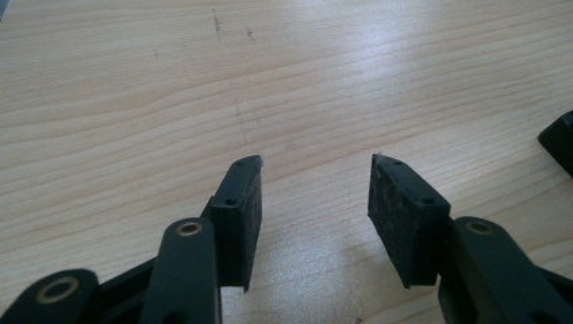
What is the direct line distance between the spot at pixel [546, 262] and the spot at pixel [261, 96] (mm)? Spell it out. One hundred fifty-two millimetres.
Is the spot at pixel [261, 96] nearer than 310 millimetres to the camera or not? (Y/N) Y.
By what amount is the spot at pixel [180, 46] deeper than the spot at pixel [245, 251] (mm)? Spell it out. One hundred twenty-one millimetres.
